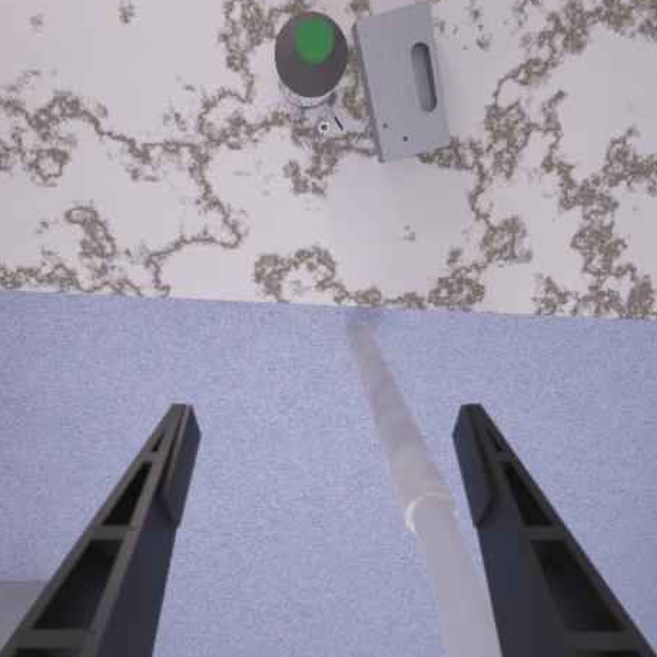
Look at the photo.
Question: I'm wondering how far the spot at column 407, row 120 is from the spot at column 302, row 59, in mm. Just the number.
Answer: 185

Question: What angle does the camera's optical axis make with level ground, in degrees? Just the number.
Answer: 69

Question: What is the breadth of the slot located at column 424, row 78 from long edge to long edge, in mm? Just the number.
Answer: 22

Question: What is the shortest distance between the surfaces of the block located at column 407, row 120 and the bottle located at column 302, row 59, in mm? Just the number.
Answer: 30

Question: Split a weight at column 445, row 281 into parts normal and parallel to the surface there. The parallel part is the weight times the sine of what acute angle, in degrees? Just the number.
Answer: 0

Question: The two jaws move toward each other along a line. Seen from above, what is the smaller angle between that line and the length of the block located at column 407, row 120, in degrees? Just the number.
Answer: 75

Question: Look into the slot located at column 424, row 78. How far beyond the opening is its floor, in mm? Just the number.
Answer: 21

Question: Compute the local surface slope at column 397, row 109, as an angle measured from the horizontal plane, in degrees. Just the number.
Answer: 0

